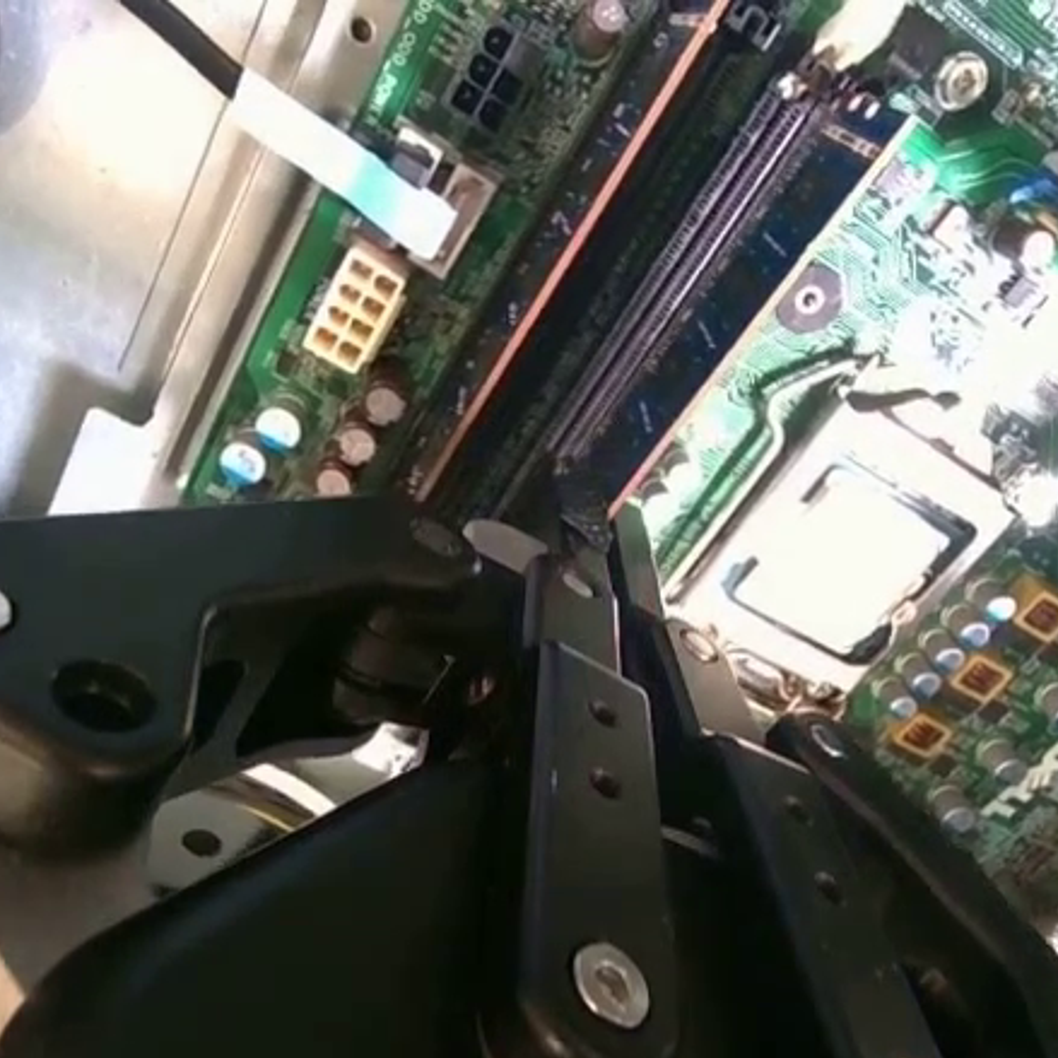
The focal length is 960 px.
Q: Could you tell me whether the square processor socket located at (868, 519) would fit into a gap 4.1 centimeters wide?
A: nope
